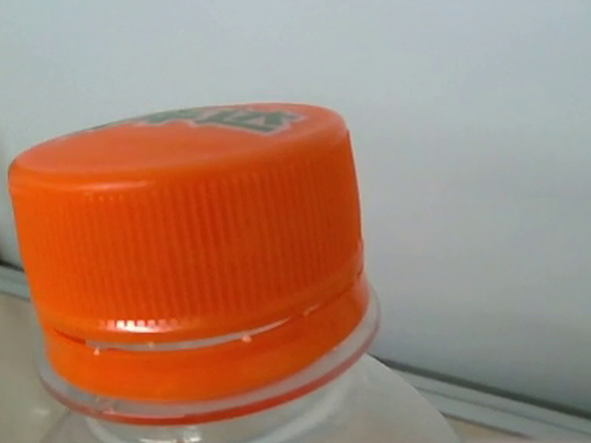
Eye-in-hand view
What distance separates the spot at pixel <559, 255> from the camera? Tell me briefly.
About 579 millimeters from the camera.
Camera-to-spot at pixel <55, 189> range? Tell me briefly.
59 millimeters.
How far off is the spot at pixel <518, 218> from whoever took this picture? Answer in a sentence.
The spot at pixel <518, 218> sits about 571 millimeters away.
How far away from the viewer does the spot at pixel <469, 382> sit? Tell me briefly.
Looks like 712 millimeters.
